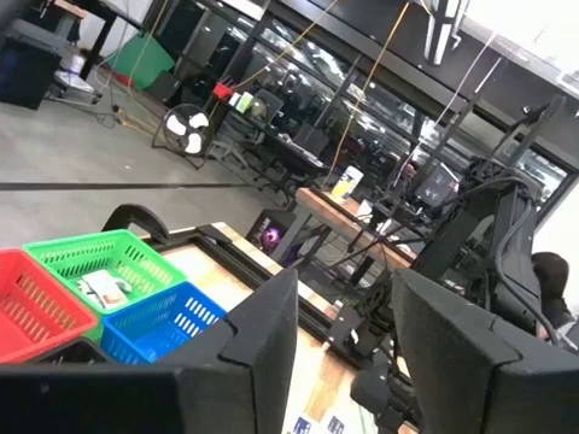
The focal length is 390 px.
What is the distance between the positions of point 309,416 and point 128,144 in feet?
12.227

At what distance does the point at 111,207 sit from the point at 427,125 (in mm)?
2860

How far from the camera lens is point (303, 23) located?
4116mm

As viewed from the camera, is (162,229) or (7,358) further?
(162,229)

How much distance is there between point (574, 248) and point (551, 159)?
0.915m

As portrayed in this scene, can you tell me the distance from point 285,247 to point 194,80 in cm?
335.4

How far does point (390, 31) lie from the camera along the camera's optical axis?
3.821 metres

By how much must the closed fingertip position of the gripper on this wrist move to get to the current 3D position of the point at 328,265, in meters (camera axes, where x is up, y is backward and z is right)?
(-0.365, -2.959, 0.297)

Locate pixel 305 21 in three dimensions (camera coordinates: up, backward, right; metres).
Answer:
(2.057, -4.104, 0.177)

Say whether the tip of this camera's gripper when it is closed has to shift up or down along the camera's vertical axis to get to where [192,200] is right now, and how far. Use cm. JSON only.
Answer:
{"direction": "up", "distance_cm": 15.8}

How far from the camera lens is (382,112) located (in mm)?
3864

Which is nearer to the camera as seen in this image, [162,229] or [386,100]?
[162,229]

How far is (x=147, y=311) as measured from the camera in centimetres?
44.3

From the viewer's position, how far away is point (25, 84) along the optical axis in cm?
300.6

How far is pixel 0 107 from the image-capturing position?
9.409 ft

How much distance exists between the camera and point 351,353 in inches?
26.40

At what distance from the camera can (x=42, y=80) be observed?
308.5 centimetres

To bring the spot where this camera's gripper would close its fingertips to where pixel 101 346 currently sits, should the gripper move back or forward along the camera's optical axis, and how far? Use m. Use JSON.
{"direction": "forward", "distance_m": 0.258}

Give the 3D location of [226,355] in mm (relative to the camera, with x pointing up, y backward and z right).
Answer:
(-21, -61, -10)

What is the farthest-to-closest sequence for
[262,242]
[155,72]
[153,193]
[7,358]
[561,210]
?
[155,72]
[561,210]
[153,193]
[262,242]
[7,358]

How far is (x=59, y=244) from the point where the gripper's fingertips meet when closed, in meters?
0.417

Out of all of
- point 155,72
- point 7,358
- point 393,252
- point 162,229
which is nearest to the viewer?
point 7,358

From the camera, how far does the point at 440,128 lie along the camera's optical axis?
371.4 centimetres

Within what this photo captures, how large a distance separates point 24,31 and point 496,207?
3516 mm

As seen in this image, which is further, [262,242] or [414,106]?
[414,106]

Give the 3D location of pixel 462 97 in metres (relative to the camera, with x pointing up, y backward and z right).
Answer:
(1.144, -3.630, 1.652)

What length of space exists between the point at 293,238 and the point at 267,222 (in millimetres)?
610
